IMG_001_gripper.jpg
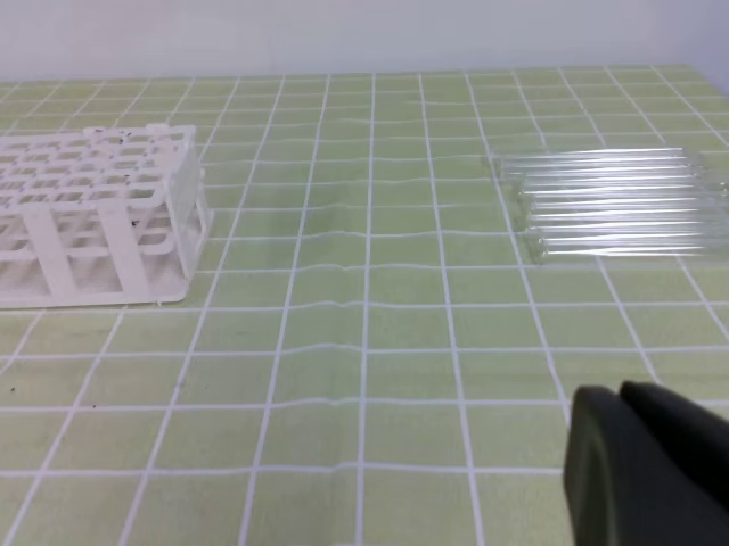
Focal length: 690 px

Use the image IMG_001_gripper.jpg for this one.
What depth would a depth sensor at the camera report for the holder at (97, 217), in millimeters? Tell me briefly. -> 376 millimeters, roughly.
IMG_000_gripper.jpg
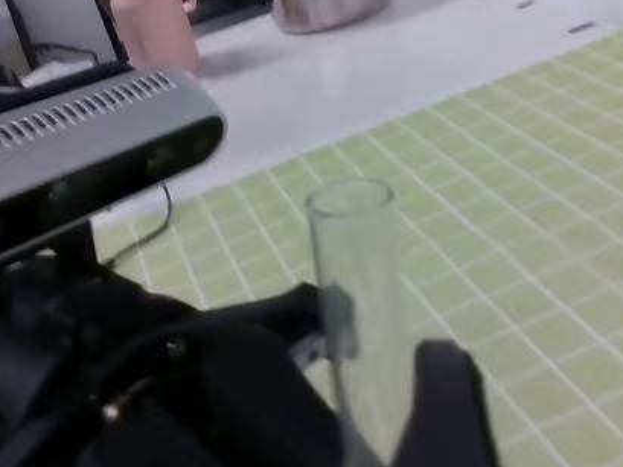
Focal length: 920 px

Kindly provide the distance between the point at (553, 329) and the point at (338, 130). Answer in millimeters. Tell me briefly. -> Just about 467 millimeters.
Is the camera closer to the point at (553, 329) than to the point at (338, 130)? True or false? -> True
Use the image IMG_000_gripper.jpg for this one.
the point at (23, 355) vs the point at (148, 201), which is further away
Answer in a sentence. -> It would be the point at (148, 201).
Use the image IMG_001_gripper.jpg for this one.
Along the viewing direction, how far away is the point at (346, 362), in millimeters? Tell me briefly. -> Maybe 359 millimeters.
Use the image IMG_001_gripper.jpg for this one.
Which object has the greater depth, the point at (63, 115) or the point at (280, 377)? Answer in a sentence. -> The point at (63, 115) is farther.
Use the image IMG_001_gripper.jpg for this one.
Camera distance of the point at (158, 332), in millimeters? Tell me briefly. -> Somewhere near 386 millimeters.
